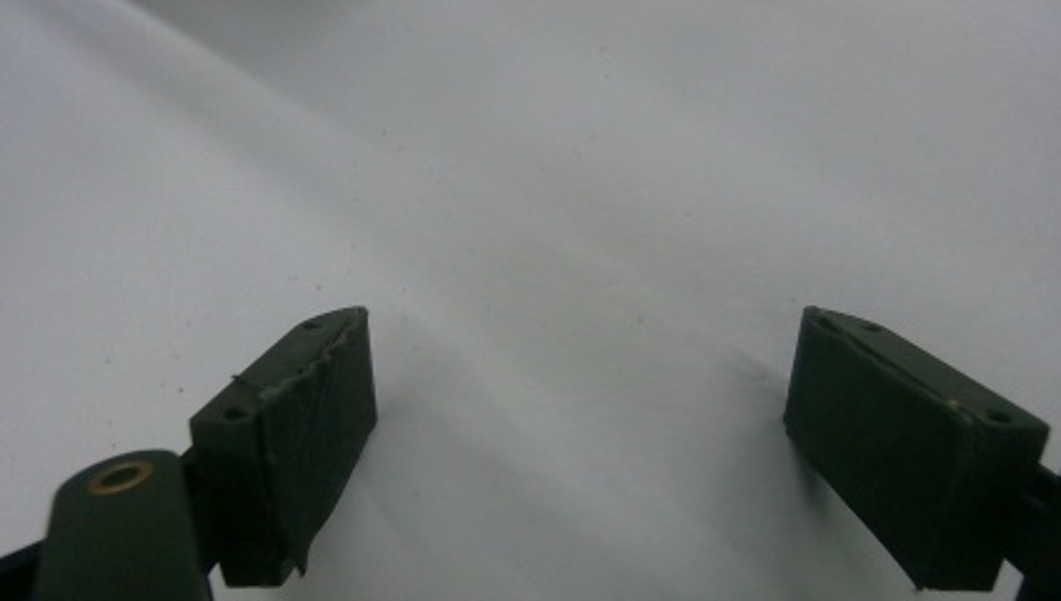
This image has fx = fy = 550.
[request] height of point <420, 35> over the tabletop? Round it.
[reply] 0 inches
